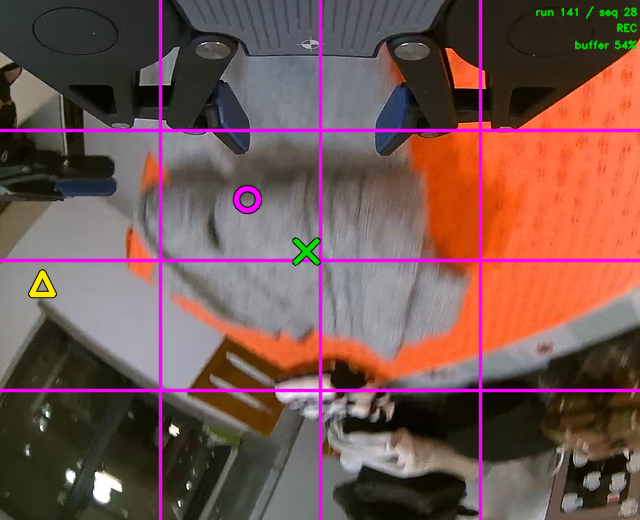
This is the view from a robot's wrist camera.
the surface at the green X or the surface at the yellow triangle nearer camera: The surface at the green X.
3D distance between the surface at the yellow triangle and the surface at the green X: 204 centimeters.
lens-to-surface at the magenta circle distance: 22 centimeters.
